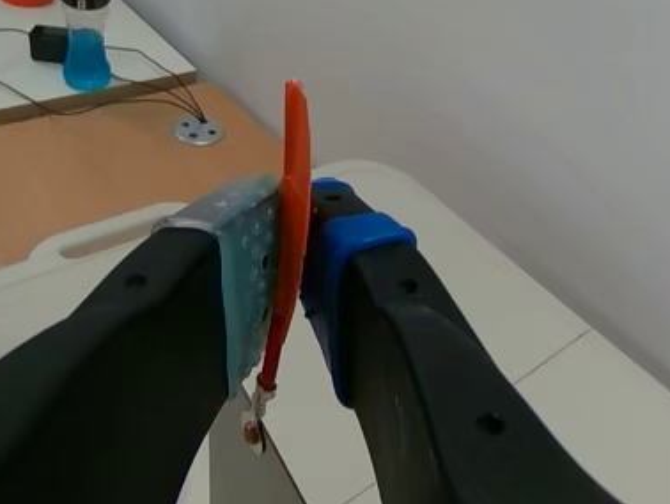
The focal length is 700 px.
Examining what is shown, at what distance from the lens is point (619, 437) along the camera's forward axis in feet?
1.65

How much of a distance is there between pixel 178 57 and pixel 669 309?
875mm

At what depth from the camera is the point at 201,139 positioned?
104.0 cm

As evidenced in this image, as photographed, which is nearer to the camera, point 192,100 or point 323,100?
point 323,100

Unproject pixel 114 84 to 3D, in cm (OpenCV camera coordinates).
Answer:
(-34.6, -26.4, 107.9)

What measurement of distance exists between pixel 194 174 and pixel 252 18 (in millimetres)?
255

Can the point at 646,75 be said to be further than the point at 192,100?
No

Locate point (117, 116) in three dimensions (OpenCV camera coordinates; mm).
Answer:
(-327, -205, 1042)

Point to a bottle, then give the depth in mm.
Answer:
[84, 15], 984 mm

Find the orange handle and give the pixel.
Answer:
(293, 167)

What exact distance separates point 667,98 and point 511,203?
0.22 meters

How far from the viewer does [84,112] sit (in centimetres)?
103.3

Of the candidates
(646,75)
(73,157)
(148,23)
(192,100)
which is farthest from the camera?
(148,23)

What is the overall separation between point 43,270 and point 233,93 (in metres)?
0.68

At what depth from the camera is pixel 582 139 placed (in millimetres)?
681

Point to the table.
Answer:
(562, 362)

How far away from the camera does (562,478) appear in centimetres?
6.2

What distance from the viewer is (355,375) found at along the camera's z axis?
0.341 feet

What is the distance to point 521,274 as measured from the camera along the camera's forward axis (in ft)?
2.01

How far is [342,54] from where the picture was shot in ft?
2.95
